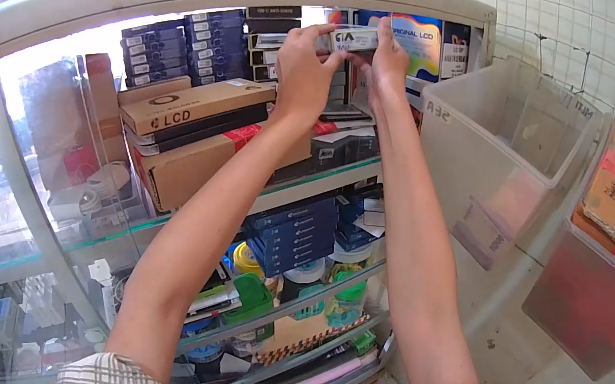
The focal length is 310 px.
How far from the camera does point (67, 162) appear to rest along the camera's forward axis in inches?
12.28

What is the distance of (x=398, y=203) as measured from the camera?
0.986 ft

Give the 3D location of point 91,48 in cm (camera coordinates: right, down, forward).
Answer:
(-26.9, -18.6, 29.6)

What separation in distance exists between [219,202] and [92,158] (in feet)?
0.734

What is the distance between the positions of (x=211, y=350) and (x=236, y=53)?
22.32 inches

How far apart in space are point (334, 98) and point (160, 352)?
52.8 centimetres

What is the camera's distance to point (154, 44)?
347 millimetres

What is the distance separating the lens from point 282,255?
512mm

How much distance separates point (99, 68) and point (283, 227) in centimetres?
35.1

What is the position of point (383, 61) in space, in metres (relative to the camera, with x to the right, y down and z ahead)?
(0.092, -0.150, 0.334)

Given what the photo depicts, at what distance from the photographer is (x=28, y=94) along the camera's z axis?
0.832 ft

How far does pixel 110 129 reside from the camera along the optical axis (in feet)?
1.102

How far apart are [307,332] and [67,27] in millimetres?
851

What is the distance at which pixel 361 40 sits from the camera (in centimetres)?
35.6

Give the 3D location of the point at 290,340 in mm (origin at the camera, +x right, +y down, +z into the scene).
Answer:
(-36, 399, 772)

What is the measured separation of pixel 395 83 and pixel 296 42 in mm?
116

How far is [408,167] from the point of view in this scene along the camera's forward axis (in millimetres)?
304

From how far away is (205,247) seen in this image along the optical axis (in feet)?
0.783
